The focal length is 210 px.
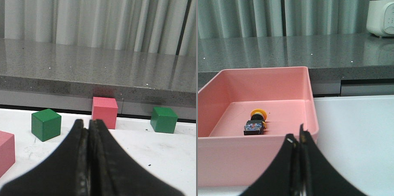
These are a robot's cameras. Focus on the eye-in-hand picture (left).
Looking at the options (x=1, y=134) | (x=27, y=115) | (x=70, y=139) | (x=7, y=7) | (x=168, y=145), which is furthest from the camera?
(x=7, y=7)

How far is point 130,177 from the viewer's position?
0.222 ft

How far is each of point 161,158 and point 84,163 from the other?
41.0 cm

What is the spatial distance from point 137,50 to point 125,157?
114.5 cm

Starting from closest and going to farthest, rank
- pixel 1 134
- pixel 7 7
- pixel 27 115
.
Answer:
pixel 1 134
pixel 27 115
pixel 7 7

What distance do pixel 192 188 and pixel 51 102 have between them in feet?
1.27

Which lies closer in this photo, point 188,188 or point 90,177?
point 90,177

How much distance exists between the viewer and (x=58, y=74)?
604 millimetres

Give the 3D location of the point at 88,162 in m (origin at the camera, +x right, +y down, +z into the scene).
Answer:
(-0.005, 0.030, 0.101)

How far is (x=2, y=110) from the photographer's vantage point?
0.57m

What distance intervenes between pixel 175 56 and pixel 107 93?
70.1cm

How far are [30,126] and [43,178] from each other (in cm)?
47.0

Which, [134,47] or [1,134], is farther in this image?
[134,47]

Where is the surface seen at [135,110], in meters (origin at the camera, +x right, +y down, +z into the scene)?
(0.107, 0.035, 0.605)

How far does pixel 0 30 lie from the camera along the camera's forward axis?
1.14m

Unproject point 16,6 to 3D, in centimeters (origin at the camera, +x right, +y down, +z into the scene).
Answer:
(-41.9, -47.5, 106.5)

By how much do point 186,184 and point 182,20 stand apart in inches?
37.95

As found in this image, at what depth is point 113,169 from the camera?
7.2cm

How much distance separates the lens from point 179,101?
59.3 cm

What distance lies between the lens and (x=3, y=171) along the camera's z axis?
35.8cm

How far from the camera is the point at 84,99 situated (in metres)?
0.59

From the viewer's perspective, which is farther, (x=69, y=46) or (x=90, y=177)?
(x=69, y=46)

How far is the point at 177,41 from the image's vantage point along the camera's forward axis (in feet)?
3.80
